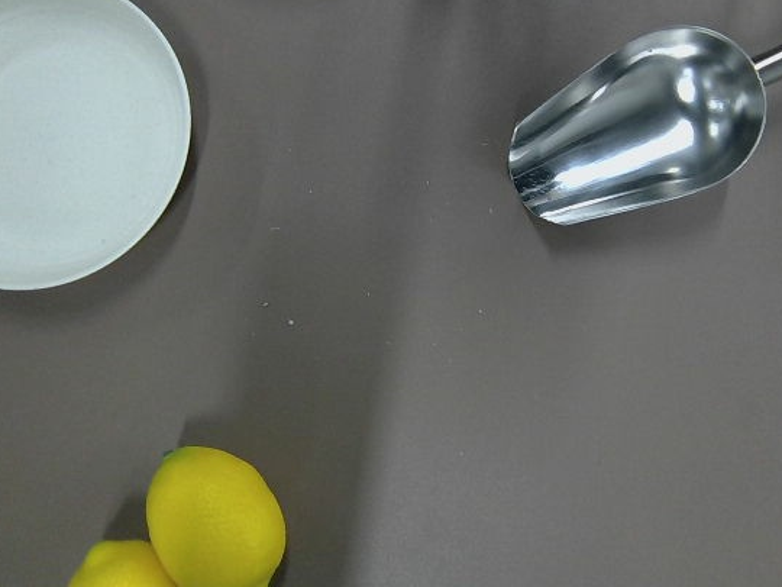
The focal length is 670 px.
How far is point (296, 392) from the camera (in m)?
0.412
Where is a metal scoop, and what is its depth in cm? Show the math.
Position in the image: (640, 126)
Endpoints: (684, 28), (728, 178)
Size in the image = √((728 - 684)² + (178 - 28)²) = 156 px
Physical size ≈ 9.0 cm
Depth = focal length · physical size / size in the image = 670 · 9.0 / 156 = 38.7 cm
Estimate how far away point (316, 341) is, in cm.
41.5
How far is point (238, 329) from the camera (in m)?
0.417
